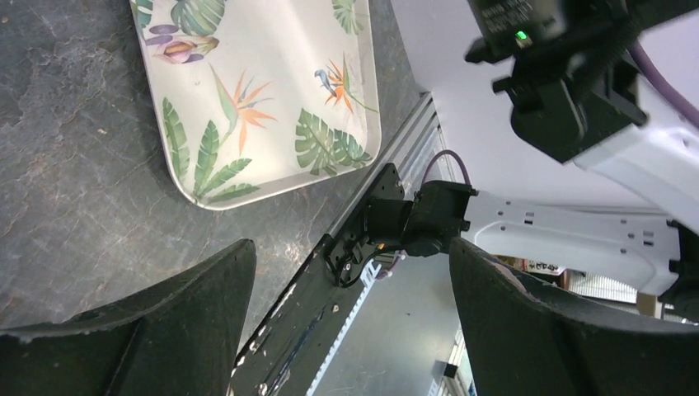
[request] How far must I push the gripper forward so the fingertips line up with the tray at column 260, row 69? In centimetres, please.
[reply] Looks like 23.8 centimetres.
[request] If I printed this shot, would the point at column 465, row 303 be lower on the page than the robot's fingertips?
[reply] Yes.
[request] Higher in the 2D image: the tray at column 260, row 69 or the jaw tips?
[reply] The tray at column 260, row 69 is higher in the 2D image.
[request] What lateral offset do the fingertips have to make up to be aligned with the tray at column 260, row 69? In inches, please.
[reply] For the tray at column 260, row 69: 3.5 inches left.
